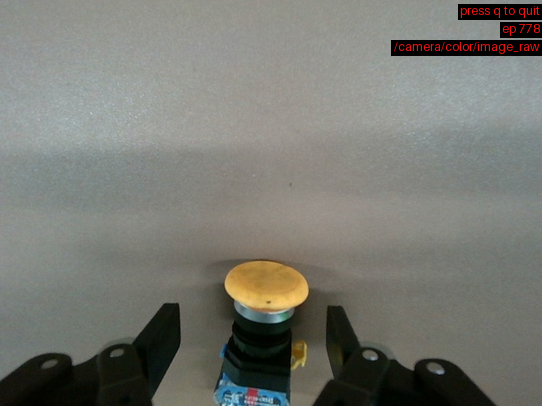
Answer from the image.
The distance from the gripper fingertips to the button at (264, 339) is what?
0.6 inches
